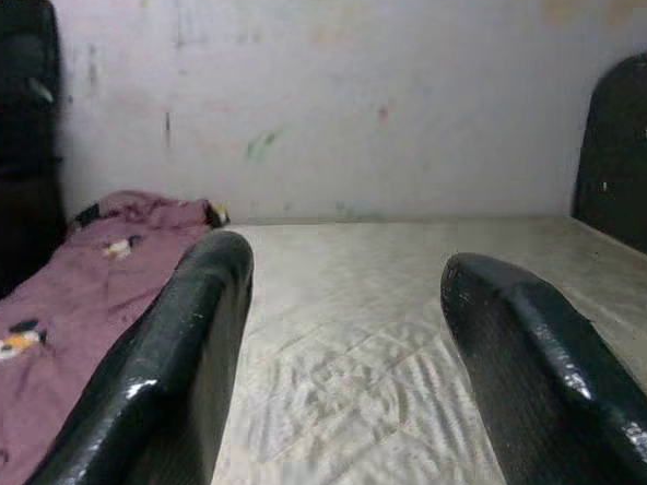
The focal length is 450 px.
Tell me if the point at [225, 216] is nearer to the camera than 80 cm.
nope
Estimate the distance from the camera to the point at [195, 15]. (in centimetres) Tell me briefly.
It's roughly 126.1 cm from the lens.
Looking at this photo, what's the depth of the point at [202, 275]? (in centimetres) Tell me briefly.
Estimated at 7.5 cm.
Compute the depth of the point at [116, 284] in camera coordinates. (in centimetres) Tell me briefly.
It's about 102.1 cm away.
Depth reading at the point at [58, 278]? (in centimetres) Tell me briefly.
It's about 106.6 cm away.
